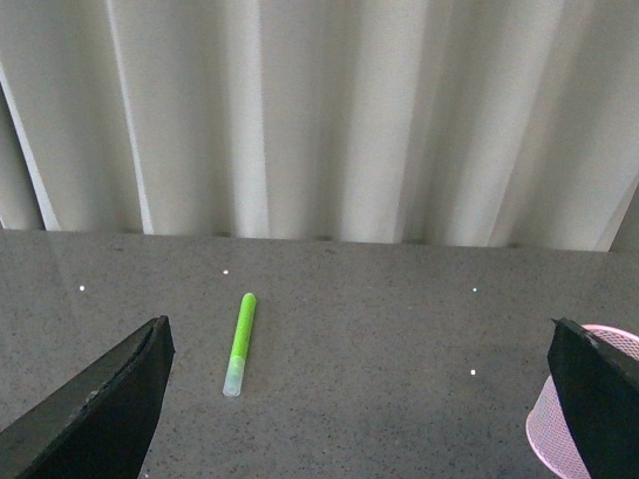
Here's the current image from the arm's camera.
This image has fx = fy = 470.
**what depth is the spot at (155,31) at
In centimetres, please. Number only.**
50.7

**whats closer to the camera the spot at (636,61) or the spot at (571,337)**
spot at (571,337)

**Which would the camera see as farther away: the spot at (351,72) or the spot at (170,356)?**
spot at (351,72)

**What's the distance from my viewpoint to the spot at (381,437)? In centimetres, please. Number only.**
39.8

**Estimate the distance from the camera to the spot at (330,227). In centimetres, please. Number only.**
68.0

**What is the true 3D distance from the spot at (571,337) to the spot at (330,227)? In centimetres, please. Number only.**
58.9

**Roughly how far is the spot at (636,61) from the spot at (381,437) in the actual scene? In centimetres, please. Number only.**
50.8

